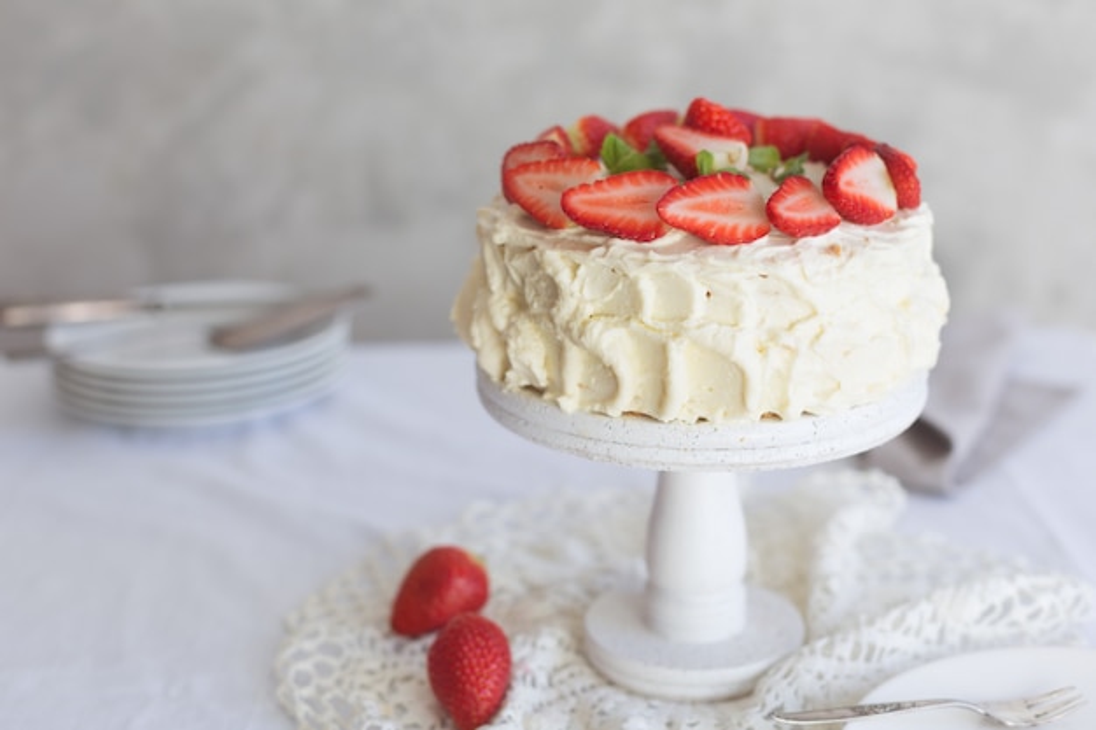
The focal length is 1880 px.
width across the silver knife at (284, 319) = 0.8 in
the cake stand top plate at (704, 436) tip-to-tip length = 6.6 in
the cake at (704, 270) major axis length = 7.4 in
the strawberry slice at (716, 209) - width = 1.1 in
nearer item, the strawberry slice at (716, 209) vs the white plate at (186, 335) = the strawberry slice
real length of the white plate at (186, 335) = 7.1 in
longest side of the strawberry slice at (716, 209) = 1.7 in
